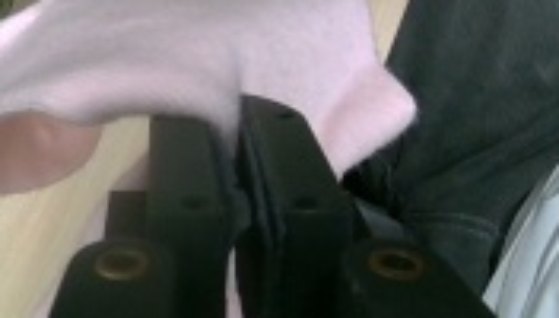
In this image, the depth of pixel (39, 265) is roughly 12 inches.
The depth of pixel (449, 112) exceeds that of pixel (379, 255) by 17 inches.
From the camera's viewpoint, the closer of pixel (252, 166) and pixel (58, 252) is pixel (252, 166).
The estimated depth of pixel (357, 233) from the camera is 3 inches.
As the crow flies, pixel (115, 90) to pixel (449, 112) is 16 inches.
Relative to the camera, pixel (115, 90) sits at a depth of 4 inches.
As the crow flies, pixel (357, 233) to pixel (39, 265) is 10 inches.
